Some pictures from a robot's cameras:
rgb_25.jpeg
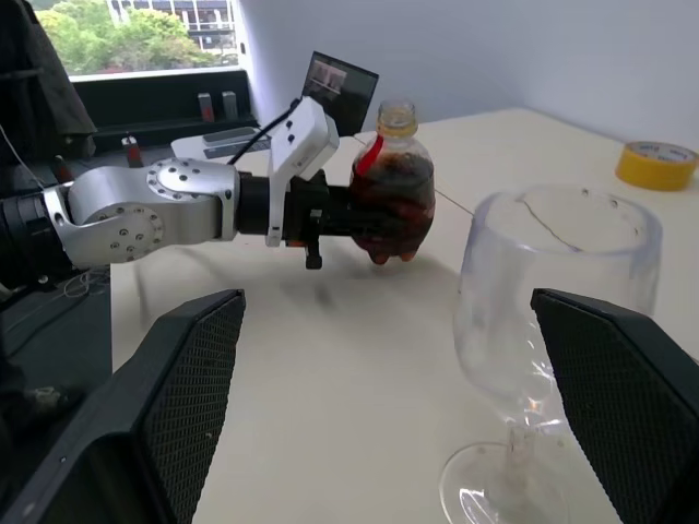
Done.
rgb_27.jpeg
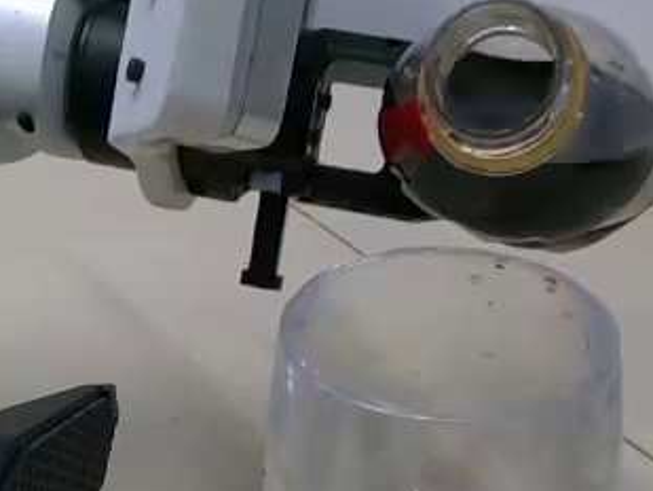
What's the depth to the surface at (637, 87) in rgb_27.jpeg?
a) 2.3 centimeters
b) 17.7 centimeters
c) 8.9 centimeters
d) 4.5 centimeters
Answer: b
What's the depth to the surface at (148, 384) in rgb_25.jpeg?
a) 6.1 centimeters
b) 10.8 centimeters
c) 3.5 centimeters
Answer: a
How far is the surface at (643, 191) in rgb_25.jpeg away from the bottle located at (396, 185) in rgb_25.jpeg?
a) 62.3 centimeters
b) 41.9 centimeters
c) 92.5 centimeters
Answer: b
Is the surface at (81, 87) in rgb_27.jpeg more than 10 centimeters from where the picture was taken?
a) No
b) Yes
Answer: b
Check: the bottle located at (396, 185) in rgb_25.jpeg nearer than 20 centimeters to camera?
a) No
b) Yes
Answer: a
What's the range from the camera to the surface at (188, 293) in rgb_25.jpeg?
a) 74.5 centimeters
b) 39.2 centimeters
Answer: b
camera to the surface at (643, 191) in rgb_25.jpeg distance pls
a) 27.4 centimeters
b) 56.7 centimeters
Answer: b
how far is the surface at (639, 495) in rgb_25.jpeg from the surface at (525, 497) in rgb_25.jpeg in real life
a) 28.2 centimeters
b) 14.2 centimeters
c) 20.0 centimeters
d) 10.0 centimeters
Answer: c
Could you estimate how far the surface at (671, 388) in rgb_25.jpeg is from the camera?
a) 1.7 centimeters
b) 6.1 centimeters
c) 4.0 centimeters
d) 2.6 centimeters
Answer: b
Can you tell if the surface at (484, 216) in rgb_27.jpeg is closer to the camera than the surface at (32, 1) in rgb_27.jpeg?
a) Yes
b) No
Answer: a
